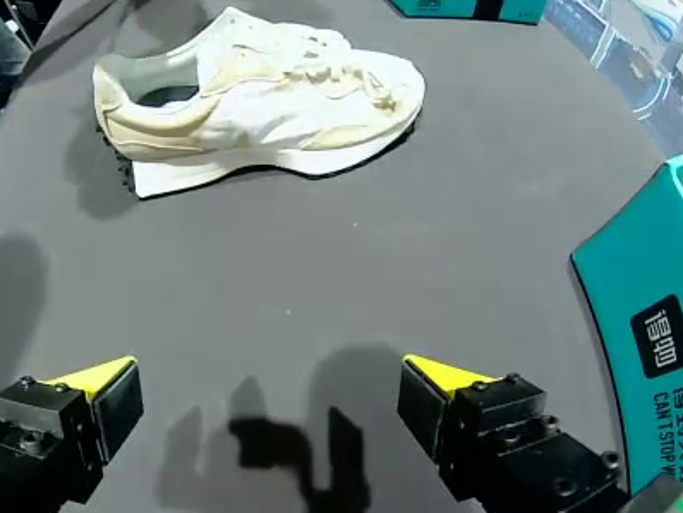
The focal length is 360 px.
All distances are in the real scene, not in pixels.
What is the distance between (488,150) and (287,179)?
20.9cm

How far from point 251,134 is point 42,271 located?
22.3cm

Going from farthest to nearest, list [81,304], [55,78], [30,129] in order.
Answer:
[55,78], [30,129], [81,304]

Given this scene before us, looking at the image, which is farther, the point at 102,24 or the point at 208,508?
the point at 102,24

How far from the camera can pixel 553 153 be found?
357 millimetres

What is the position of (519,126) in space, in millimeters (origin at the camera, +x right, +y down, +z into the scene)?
(213, -143, 369)

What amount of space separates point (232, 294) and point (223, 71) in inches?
6.30

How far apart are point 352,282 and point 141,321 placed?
0.527 ft

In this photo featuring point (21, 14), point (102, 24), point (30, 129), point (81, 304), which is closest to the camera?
point (81, 304)

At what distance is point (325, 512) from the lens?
0.647 ft

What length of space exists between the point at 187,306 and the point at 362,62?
238 mm

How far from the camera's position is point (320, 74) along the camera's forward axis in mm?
250

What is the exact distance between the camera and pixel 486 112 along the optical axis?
0.371 metres

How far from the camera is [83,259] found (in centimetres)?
25.1

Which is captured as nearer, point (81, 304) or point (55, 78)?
point (81, 304)

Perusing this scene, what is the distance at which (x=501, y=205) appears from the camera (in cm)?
31.5

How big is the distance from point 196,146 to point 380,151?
0.165 meters

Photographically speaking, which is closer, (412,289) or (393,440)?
(393,440)

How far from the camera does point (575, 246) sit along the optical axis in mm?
306

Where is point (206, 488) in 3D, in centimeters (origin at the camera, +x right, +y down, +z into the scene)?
(-8.0, 15.7, 19.4)

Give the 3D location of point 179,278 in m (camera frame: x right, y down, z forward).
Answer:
(-0.122, 0.018, 0.255)

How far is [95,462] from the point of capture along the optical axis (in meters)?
0.065

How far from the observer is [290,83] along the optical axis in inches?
9.53
